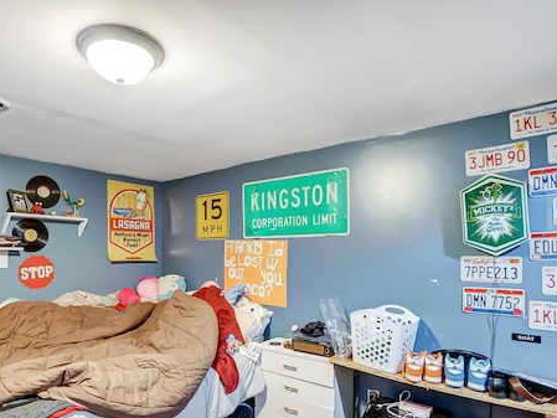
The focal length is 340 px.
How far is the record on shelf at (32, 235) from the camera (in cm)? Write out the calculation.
Edge pixels: (12, 234), (49, 234)
True span parallel to the image plane ≈ 32.9 cm
Apparent span = 49 - 12 = 37 px
Depth = focal length · true span / apparent span = 340 · 32.9 / 37 = 302.3 cm
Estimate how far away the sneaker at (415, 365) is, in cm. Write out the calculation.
Edge pixels: (415, 352), (415, 382)
True span parallel to the image plane ≈ 17.8 cm
Apparent span = 382 - 352 = 30 px
Depth = focal length · true span / apparent span = 340 · 17.8 / 30 = 201.7 cm
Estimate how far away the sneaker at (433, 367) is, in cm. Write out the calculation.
Edge pixels: (434, 352), (432, 383)
True span parallel to the image plane ≈ 18.0 cm
Apparent span = √((434 - 432)² + (383 - 352)²) = 31 px
Depth = focal length · true span / apparent span = 340 · 18.0 / 31 = 197.4 cm
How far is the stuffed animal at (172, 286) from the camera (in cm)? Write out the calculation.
Edge pixels: (158, 287), (186, 287)
True span parallel to the image plane ≈ 30.4 cm
Apparent span = 186 - 158 = 28 px
Depth = focal length · true span / apparent span = 340 · 30.4 / 28 = 369.1 cm
